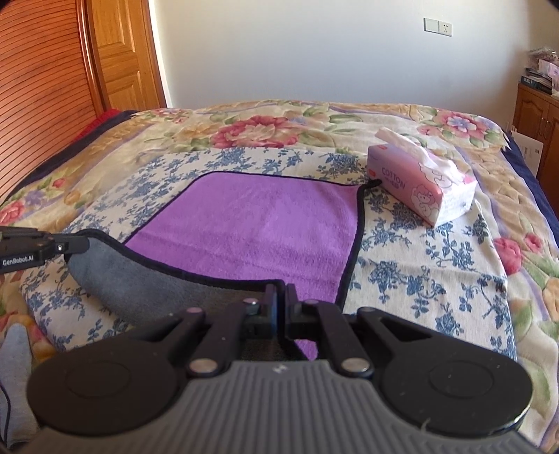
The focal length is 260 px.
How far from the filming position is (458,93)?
1.098 meters

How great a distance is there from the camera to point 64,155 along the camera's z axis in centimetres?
62.2

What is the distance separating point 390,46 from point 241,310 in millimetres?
1586

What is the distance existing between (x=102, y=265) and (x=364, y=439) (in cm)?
26.4

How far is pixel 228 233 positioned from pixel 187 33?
1827 mm

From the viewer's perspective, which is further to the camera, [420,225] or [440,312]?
[420,225]

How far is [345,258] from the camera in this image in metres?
0.253

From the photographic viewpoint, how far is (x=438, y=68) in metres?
1.061

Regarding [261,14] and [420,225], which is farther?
[261,14]

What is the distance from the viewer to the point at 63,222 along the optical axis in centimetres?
41.7

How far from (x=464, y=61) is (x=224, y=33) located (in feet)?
4.894

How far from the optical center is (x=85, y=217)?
1.258 feet

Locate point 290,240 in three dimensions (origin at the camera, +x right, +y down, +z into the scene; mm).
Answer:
(10, 13, 286)

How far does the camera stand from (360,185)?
354 millimetres

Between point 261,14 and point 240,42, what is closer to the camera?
point 261,14

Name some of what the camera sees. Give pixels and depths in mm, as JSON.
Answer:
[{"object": "wooden door", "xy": [119, 52], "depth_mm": 1162}]

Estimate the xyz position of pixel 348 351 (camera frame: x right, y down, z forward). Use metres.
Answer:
(0.017, 0.032, 0.060)

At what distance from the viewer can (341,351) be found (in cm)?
6.1
